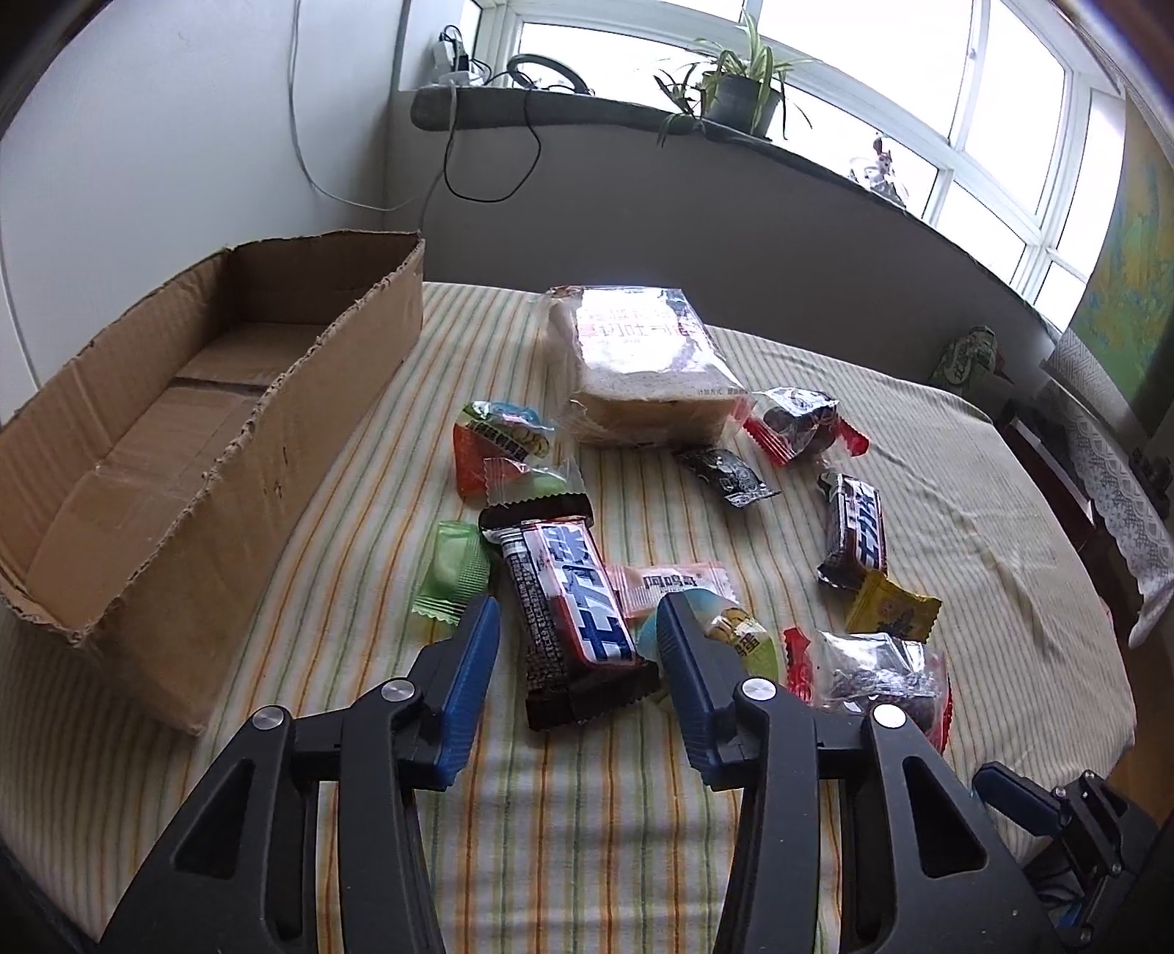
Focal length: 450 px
Which appears later when sweeping across the photo from left to right, the green candy seen at (452, 577) or the yellow packet seen at (892, 610)?
the yellow packet
If I add a logo on one half, which half keeps it off the yellow packet seen at (892, 610), left or right?
left
Would the left arm have the shorter reach to the red-edged bag seen at (877, 679), if arms stood at the photo's left and right edges?
no
